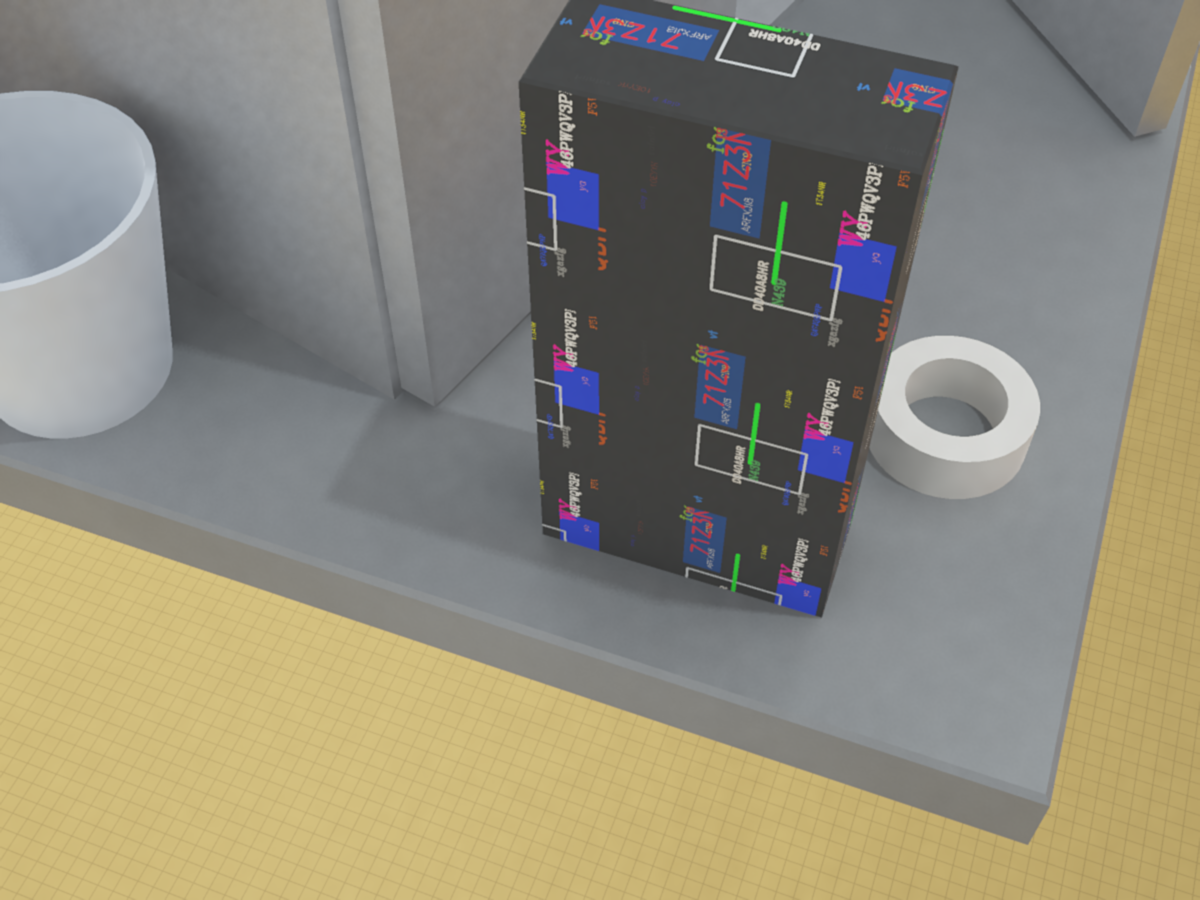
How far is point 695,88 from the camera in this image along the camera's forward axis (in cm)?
31.1

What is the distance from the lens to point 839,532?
0.395 metres

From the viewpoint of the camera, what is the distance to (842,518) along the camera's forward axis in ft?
1.280

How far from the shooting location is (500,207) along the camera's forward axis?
0.451 meters

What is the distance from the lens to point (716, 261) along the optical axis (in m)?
0.334

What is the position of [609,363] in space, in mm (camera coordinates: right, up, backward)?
(2, 22, -375)

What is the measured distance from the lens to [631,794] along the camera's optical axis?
1334 mm

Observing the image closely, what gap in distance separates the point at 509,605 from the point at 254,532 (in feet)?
0.273

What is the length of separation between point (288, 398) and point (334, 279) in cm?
5.1

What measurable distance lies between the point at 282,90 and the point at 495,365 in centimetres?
12.6

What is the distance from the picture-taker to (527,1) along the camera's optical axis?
0.410 m

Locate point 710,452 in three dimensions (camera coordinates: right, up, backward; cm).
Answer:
(2.9, -0.1, -38.8)

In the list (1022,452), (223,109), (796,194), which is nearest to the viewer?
(796,194)

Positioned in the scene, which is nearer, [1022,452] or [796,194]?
[796,194]

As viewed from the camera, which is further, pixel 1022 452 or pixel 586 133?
pixel 1022 452

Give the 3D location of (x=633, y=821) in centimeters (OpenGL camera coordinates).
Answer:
(3.0, -33.3, -131.9)

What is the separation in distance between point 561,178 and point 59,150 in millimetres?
213

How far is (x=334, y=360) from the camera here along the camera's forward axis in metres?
0.489

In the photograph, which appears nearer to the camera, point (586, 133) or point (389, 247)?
point (586, 133)

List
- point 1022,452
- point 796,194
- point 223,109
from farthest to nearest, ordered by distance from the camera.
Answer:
1. point 1022,452
2. point 223,109
3. point 796,194

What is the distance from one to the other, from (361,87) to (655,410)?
0.114 meters

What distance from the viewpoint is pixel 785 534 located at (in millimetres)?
405

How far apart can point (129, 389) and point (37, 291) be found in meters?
0.065
